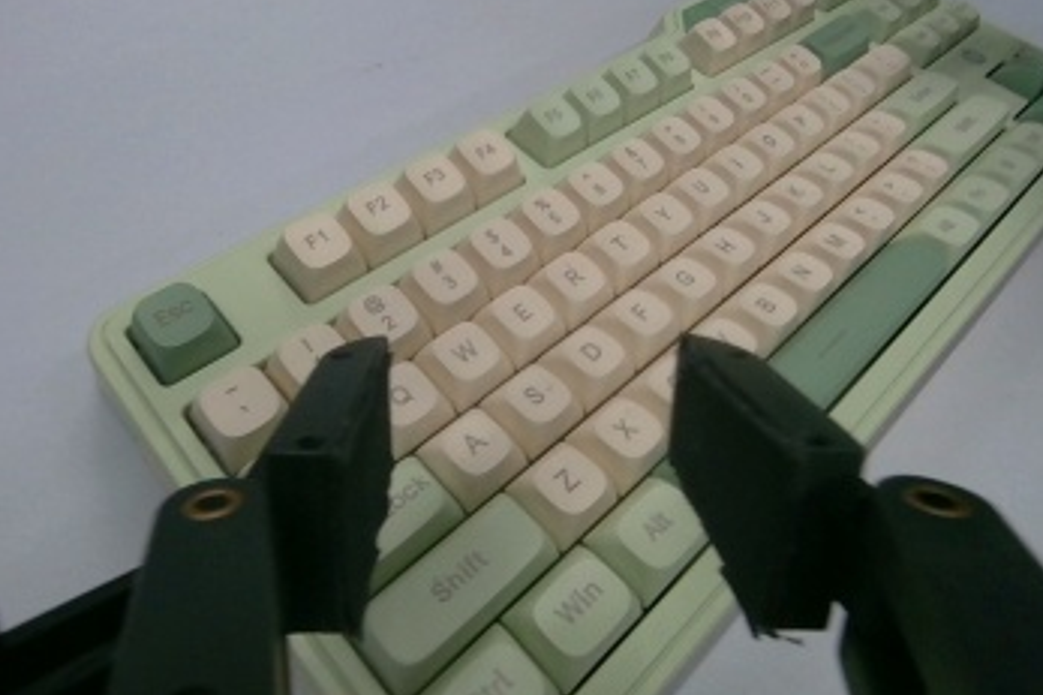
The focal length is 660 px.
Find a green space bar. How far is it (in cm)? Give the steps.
Location: (843, 335)
Opposite edges: (840, 289), (889, 338)
Apparent size = √((889 - 840)² + (338 - 289)²) = 69 px
Real size ≈ 1.7 cm
Distance = focal length × real size / apparent size = 660 × 1.7 / 69 = 16.3 cm
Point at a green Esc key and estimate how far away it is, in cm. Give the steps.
Location: (181, 329)
Opposite edges: (139, 353), (214, 308)
Apparent size = √((214 - 139)² + (353 - 308)²) = 87 px
Real size ≈ 1.9 cm
Distance = focal length × real size / apparent size = 660 × 1.9 / 87 = 14.4 cm
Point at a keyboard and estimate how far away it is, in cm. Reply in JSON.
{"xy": [786, 185], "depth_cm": 19.9}
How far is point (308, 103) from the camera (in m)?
0.259
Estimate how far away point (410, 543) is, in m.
0.127
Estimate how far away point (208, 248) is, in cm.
21.0
